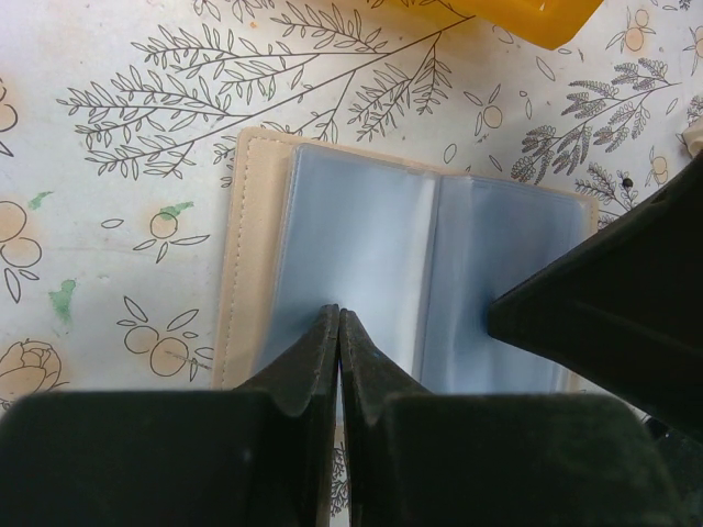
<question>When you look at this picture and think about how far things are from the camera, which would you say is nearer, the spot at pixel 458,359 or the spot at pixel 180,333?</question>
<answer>spot at pixel 180,333</answer>
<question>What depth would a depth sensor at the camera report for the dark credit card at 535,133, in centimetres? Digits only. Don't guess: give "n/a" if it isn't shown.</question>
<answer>n/a</answer>
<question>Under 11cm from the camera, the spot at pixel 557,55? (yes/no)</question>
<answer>No</answer>
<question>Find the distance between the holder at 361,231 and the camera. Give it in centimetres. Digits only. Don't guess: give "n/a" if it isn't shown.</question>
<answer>15.2</answer>
